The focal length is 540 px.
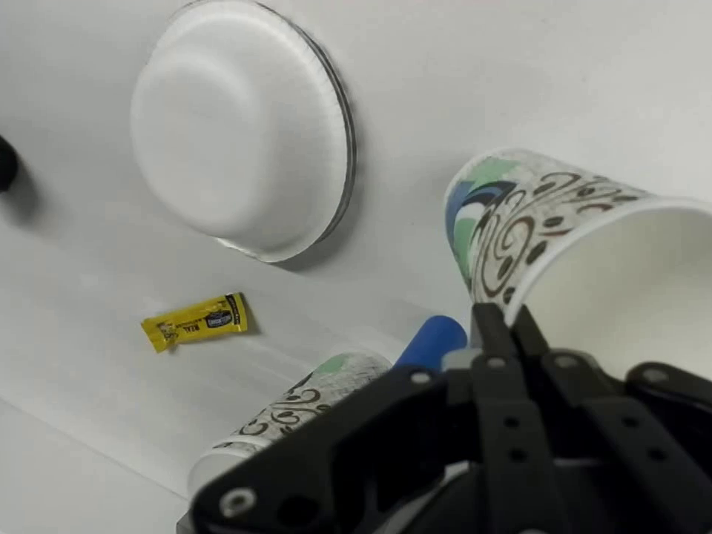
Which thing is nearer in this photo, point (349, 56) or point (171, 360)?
point (349, 56)

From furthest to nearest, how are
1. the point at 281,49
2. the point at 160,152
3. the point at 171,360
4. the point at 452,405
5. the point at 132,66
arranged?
the point at 171,360, the point at 132,66, the point at 160,152, the point at 281,49, the point at 452,405

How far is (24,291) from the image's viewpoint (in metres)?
0.544

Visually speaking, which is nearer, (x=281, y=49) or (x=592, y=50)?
(x=592, y=50)

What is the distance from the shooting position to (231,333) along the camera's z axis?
0.433 metres

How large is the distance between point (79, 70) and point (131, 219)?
0.353 feet

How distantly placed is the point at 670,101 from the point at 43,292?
52.9 centimetres

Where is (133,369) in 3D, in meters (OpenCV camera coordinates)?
(-0.201, 0.094, 0.515)

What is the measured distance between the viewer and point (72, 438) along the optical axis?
0.603 m

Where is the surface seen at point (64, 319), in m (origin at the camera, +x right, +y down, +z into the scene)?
(-0.268, 0.049, 0.533)

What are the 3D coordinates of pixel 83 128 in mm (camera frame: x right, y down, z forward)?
(-197, -101, 417)

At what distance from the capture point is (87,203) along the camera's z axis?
0.450 metres

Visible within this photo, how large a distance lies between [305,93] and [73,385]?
1.418ft

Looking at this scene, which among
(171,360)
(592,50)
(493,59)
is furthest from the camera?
(171,360)

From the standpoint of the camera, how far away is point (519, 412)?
0.097 metres

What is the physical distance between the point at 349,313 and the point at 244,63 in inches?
6.63

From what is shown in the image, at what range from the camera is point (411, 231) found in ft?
1.060

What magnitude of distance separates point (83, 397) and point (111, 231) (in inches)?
8.51

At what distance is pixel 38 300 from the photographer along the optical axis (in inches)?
21.23

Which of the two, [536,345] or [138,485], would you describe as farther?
[138,485]

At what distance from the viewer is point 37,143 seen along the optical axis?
17.58 inches

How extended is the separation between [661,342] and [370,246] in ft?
0.616

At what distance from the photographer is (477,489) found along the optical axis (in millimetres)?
87
